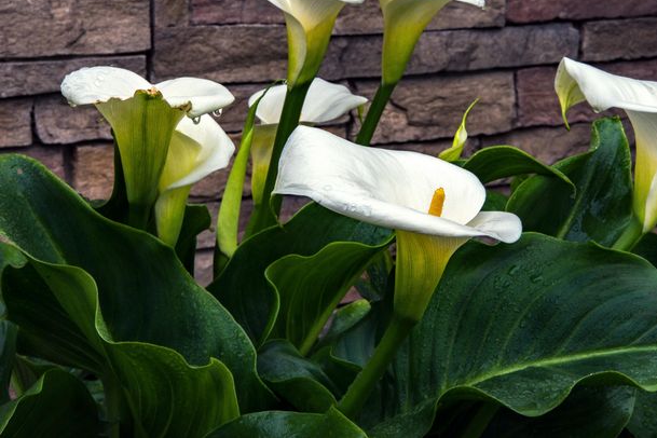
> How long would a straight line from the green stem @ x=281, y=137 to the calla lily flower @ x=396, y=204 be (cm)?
16.6 cm
